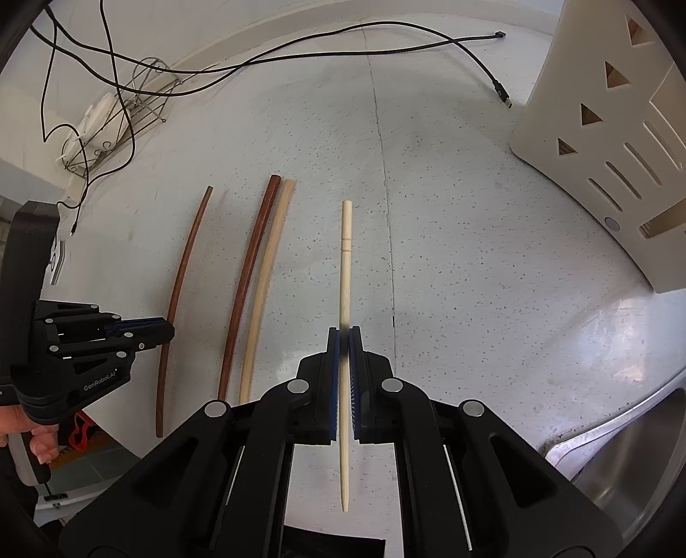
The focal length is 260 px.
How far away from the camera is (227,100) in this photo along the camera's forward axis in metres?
0.246

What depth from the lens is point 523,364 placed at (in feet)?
0.455

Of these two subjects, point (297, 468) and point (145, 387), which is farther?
point (145, 387)

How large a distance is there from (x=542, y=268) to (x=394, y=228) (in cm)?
11.2

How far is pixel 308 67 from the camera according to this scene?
0.225 m

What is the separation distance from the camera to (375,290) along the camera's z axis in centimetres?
17.1

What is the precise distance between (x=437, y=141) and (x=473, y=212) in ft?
0.208

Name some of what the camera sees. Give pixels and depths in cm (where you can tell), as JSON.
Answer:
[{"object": "wire rack", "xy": [116, 125]}, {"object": "pale chopstick", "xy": [344, 258], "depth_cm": 13.3}, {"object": "steel sink", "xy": [635, 464]}, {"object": "cream utensil holder", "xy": [609, 142]}, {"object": "thin brown chopstick", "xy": [180, 275], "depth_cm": 21.1}]

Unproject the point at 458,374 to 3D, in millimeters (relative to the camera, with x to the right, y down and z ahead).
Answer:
(75, 66, 149)

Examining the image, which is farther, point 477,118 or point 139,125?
point 139,125

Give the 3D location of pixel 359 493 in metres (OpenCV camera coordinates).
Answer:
(0.014, 0.166, 0.146)

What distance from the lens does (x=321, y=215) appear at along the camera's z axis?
188 millimetres

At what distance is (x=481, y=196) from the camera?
0.164 meters

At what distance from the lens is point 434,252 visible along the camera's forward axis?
0.166 m

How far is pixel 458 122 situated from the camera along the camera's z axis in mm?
176

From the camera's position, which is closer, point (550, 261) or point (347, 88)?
point (550, 261)

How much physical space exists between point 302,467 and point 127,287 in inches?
10.51

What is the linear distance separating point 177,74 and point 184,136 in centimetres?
17.4
